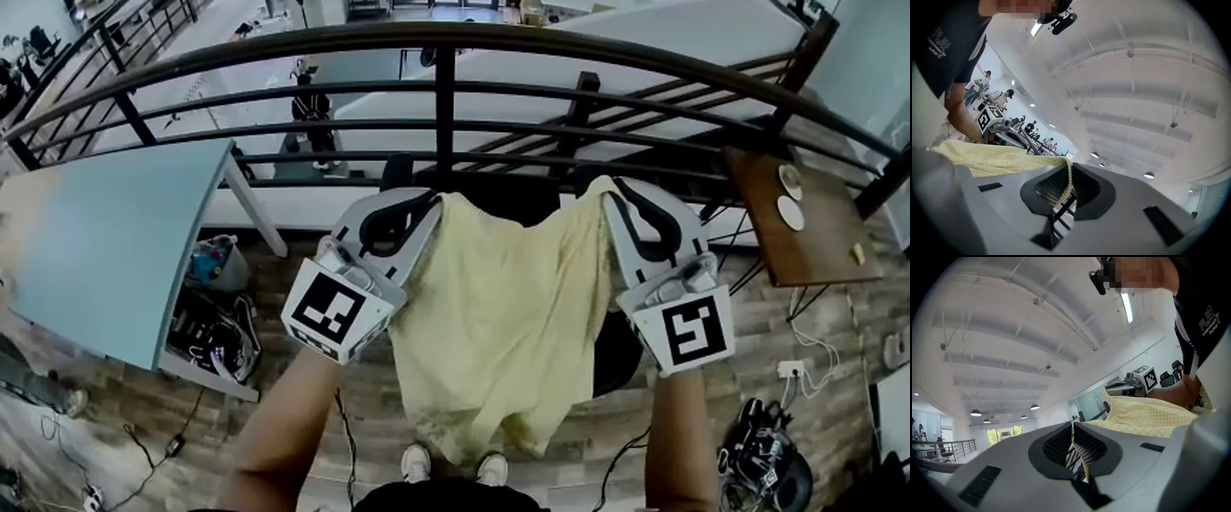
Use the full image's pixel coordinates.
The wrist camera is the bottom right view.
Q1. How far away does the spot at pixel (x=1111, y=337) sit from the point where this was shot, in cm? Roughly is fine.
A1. 275 cm

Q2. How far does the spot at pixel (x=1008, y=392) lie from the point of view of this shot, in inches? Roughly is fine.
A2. 158 in

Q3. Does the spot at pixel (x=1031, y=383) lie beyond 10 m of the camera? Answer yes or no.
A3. no

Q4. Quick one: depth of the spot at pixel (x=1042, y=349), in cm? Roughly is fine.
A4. 250 cm

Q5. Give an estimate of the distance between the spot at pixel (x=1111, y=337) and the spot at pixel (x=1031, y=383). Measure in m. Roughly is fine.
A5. 5.07 m

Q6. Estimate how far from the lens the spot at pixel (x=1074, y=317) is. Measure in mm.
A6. 1651 mm

